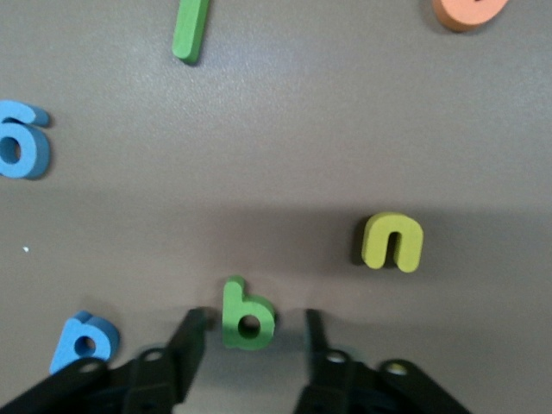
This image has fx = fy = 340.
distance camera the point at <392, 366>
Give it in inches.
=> 4in
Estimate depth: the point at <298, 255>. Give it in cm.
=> 15cm
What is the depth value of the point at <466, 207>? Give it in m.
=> 0.14m
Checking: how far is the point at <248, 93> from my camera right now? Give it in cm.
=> 14cm
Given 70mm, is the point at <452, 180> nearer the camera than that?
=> No
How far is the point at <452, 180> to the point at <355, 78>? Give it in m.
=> 0.06m
